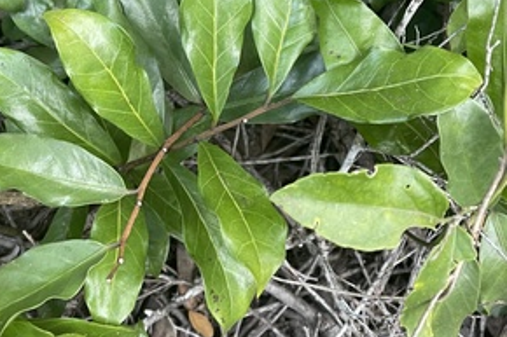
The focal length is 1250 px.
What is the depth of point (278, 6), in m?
0.568
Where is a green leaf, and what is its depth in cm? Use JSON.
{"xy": [392, 86], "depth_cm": 55.2}
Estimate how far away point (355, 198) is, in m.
0.539
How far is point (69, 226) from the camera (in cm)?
64.7
